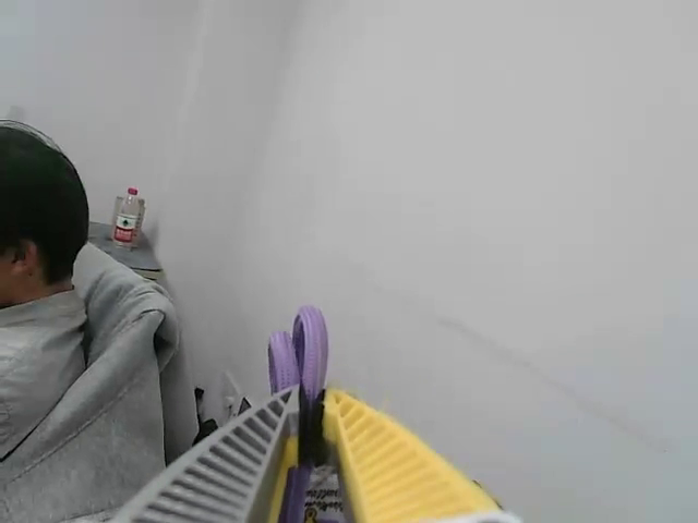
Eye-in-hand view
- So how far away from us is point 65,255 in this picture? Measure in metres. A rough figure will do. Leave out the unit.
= 0.73
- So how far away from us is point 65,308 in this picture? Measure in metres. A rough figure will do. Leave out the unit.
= 0.74
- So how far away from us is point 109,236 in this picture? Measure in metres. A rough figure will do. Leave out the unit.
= 1.82
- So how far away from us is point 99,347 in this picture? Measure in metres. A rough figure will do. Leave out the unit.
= 0.74
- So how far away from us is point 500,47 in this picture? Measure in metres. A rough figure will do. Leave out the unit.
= 0.71
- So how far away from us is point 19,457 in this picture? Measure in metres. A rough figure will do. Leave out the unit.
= 0.60
